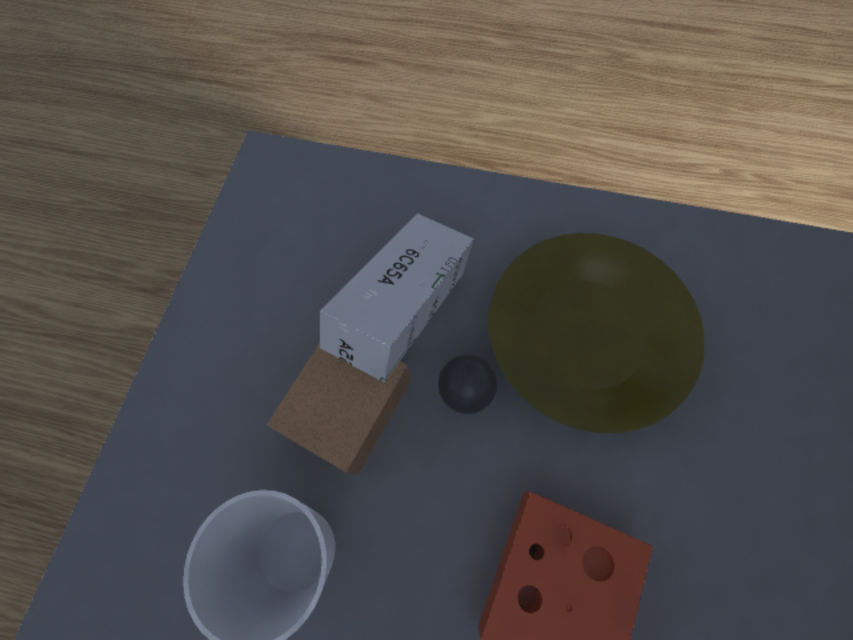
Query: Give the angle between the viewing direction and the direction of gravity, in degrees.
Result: ~21°
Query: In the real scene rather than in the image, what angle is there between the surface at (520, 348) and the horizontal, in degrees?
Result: ~28°
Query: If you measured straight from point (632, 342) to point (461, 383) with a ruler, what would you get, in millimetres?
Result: ~164 millimeters
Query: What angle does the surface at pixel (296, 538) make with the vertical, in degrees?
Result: ~90°
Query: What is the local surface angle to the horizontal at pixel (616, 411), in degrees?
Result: ~32°
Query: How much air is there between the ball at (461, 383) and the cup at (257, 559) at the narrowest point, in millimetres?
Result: ~123 millimeters
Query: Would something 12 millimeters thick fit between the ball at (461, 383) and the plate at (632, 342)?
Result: no
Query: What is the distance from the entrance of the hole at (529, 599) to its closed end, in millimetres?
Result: ~18 millimeters
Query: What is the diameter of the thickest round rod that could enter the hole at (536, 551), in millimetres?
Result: ~11 millimeters
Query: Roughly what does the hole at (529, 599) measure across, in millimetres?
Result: ~17 millimeters
